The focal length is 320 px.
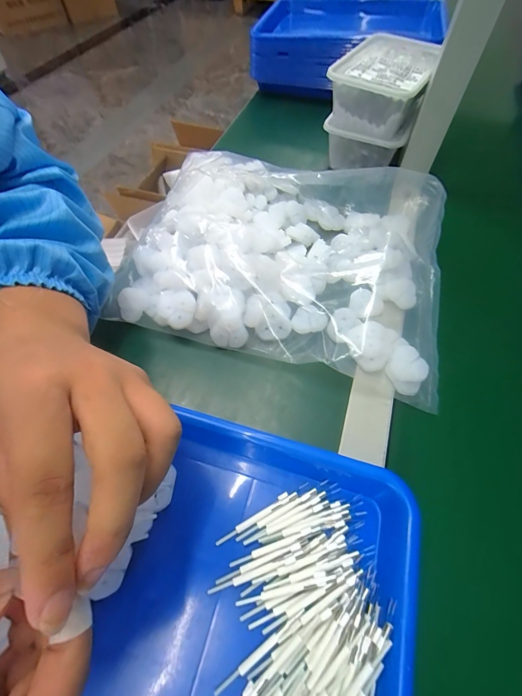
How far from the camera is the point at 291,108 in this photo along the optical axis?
57.4cm

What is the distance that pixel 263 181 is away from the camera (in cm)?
42.4

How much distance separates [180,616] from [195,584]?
0.02 meters

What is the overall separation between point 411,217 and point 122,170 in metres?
1.58

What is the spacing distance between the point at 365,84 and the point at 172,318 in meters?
0.38

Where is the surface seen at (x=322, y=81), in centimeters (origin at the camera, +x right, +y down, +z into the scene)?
(10.5, -45.6, 53.5)

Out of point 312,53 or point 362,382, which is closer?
point 362,382

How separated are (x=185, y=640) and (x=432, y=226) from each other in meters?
0.45

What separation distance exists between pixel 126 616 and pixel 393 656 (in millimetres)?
173

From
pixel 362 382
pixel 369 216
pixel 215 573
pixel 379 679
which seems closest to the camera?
pixel 379 679

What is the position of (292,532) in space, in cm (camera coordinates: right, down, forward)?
(2.3, 13.6, 24.1)

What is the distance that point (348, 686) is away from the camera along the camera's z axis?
19.4 centimetres

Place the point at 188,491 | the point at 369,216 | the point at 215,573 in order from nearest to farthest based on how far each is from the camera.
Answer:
the point at 215,573 < the point at 188,491 < the point at 369,216

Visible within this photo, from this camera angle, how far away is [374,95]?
381 millimetres

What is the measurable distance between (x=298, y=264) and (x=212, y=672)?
1.093 ft

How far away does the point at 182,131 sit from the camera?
3.453ft

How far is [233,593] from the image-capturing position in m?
0.23

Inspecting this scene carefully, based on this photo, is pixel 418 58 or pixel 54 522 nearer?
pixel 54 522

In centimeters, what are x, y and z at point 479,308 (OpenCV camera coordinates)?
(51.2, -9.2, 74.2)

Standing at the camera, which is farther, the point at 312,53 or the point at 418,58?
the point at 312,53

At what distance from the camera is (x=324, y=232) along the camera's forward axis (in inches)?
16.61

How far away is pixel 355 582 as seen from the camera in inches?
8.81

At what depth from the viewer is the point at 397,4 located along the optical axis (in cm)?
57.2
